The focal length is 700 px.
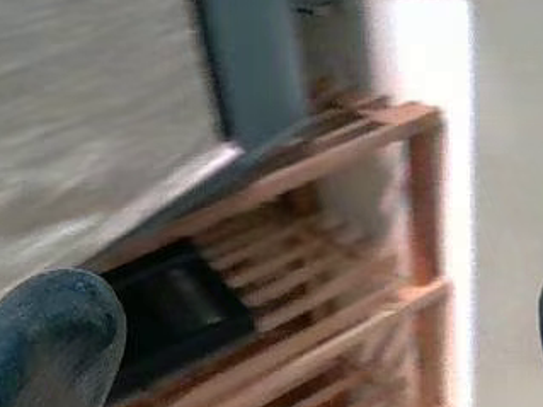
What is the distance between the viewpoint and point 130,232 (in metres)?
0.495

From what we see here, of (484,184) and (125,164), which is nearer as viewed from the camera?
(125,164)

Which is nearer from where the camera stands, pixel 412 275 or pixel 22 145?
pixel 22 145

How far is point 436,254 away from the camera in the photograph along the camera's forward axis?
0.718 meters

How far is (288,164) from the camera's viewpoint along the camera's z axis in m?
0.569

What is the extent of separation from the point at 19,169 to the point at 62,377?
0.386 m

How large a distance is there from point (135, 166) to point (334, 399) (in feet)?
1.679

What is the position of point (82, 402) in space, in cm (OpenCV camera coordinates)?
(-2.5, 2.7, 9.1)

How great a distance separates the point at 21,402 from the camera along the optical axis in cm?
6.9

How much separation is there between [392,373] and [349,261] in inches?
6.36

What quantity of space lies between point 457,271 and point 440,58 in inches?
8.84

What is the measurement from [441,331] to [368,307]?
10.5cm

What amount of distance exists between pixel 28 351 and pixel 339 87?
69.1 centimetres

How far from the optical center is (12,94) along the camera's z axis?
0.424 meters

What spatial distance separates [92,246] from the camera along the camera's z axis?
48.1 centimetres

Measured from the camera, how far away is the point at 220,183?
21.35 inches

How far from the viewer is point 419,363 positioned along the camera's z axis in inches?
30.83

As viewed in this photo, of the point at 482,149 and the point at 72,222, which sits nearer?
the point at 72,222

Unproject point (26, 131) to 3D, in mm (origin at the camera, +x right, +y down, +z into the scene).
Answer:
(-154, -44, 436)

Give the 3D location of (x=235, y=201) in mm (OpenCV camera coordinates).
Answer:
(-28, -1, 542)

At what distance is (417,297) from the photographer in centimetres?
72.2
